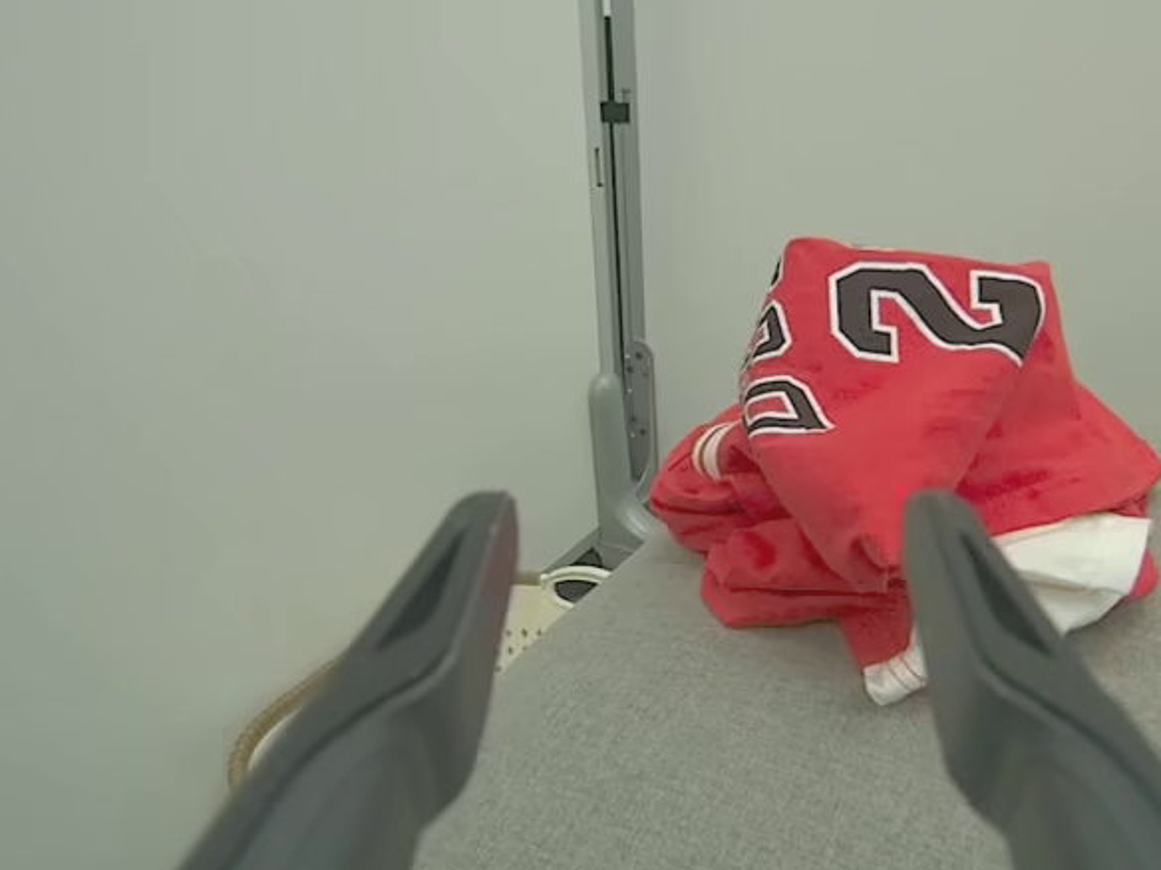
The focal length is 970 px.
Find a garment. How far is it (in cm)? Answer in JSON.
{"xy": [911, 394], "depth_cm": 32.1}
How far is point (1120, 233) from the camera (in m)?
0.799
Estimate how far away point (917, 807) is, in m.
0.292
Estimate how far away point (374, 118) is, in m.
0.645
